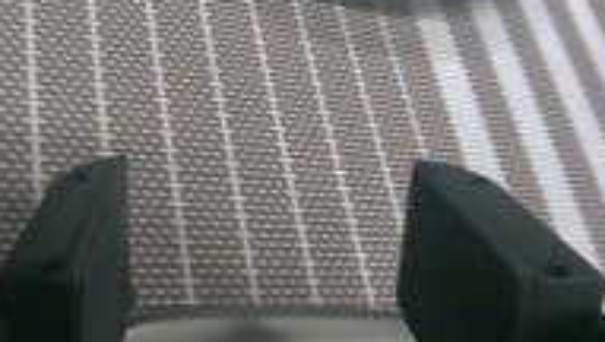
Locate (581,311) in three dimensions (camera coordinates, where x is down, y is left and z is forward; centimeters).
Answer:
(1.5, -2.8, 7.5)

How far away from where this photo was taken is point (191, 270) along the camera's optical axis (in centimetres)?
12.1

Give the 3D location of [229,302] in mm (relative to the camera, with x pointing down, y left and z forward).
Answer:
(24, 13, 122)

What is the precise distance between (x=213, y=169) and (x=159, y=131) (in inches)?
0.51

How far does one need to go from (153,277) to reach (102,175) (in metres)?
0.03

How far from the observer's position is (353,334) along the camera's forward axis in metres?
0.13

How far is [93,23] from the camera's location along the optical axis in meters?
0.14

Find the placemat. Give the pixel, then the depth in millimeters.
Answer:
(14, 52), 124 millimeters

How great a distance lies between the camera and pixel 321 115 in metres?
0.15

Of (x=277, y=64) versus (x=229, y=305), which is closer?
(x=229, y=305)

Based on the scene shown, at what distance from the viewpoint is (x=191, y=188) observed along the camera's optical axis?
0.424 ft

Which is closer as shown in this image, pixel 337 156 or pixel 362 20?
pixel 337 156

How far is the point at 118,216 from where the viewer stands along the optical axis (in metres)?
0.09

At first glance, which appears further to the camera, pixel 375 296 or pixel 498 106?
pixel 498 106

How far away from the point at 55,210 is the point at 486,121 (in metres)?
0.13

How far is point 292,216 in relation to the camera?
138 mm

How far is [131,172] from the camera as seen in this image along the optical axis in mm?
124

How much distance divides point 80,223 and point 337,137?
0.09 meters
